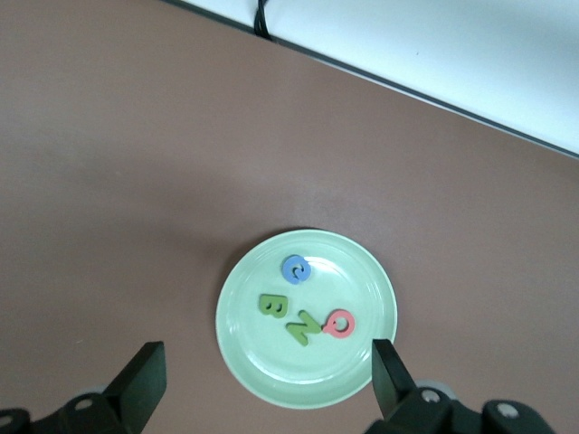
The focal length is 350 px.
Estimate the left/right move needed to align the gripper with the green plate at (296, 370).
=> 1.8 centimeters to the right.
How far forward along the approach axis does the green plate sit relative to the gripper's fingertips?
=> 21.8 centimeters.
Find the gripper-frame vertical offset from the pointing axis to the green plate.
=> 13.9 centimeters down.
